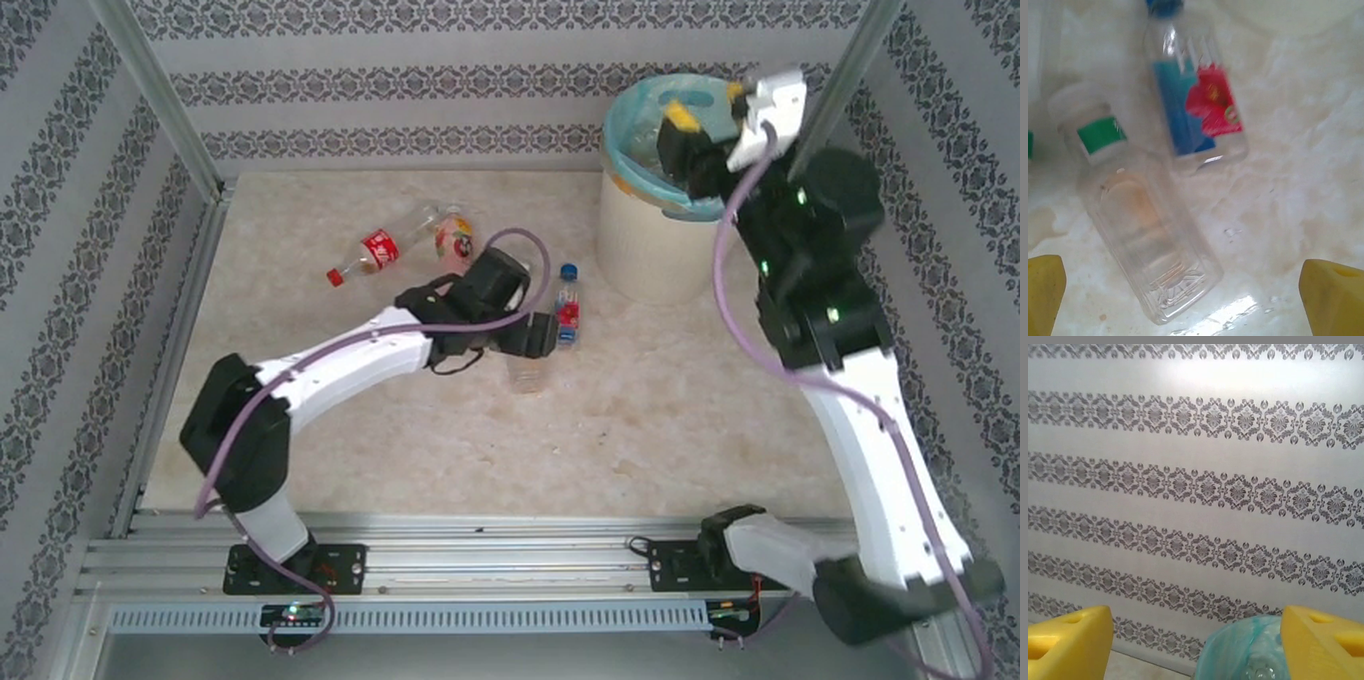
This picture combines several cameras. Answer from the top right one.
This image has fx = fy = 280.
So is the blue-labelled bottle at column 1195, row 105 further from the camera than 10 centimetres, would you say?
Yes
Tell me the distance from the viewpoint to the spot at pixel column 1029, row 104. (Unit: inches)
8.2 inches
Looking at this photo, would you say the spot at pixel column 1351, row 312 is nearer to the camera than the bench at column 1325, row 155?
Yes
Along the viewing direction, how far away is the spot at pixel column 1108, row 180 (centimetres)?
21.9 centimetres
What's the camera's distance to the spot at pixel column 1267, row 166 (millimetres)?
268 millimetres
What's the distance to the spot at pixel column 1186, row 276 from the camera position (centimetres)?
22.6 centimetres
